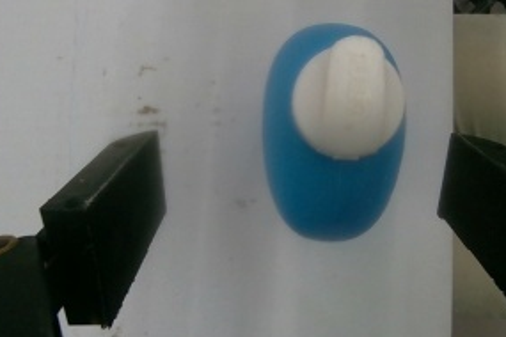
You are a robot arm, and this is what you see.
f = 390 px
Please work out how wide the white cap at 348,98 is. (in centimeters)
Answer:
~3.2 cm
